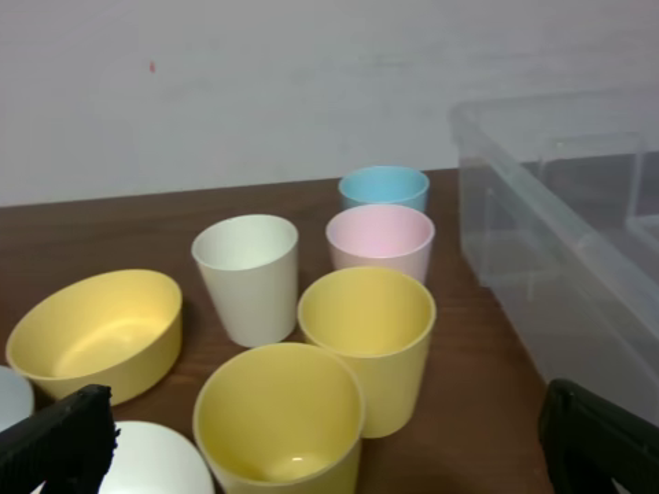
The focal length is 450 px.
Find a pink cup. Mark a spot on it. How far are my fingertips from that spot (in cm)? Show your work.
Where the fingertips would meet: at (313, 405), depth ≈ 9.5 cm
Pink cup: at (379, 233), depth ≈ 35.6 cm
Forward = object depth - fingertip depth = 35.6 - 9.5 = 26.1 cm
Right of the fingertips ≈ 5.0 cm
Down from the fingertips ≈ -4.5 cm
Total distance = √(forward² + right² + down²) = √(26.1² + 5.0² + (-4.5)²) = 27.0 cm
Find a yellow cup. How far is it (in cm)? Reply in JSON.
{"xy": [279, 404], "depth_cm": 24.3}
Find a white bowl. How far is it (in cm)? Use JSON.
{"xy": [157, 465], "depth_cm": 24.0}
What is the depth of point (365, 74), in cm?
54.2
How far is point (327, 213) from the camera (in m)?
0.53
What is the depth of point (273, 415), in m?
0.24
